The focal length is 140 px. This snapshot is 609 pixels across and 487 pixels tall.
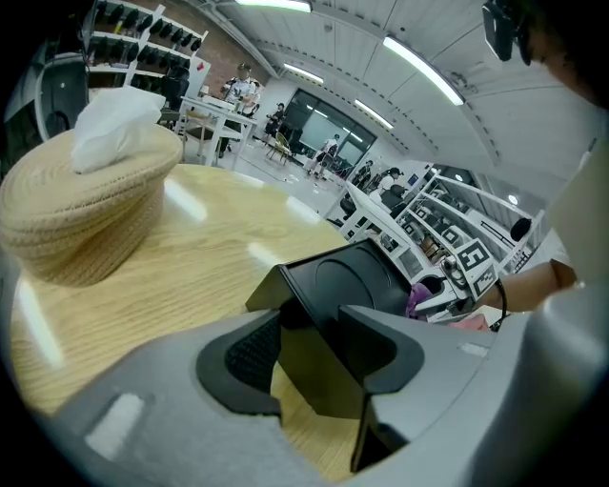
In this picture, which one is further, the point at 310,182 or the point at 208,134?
the point at 310,182

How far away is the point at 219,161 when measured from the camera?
6.389 feet

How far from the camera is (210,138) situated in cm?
126.9

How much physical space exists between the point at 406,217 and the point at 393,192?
962 millimetres

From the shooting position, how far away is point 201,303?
0.122 meters

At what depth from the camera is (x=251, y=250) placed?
0.670ft

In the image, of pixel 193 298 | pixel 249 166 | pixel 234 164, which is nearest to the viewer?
pixel 193 298

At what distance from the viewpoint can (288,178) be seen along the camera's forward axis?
302.8 cm

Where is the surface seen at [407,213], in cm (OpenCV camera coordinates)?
(209.1, -59.2, 253.7)

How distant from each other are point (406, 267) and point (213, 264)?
10.760 ft

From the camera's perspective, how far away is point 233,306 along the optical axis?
14.0 cm

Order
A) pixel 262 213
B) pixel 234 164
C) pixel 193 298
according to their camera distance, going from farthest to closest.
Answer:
pixel 234 164, pixel 262 213, pixel 193 298

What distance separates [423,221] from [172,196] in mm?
2815

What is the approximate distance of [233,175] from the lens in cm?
31.1

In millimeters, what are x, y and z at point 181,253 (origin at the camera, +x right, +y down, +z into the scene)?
(-142, 12, 138)

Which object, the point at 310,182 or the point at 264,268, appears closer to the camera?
the point at 264,268

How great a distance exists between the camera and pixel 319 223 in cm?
40.0

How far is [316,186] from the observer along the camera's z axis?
385.0cm

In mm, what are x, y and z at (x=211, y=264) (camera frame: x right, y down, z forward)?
(-111, 26, 155)

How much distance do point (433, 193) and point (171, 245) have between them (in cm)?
332.8

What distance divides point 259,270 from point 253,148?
15.123 feet

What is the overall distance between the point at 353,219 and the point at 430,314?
87.0 cm

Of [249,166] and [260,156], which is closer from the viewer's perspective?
[249,166]
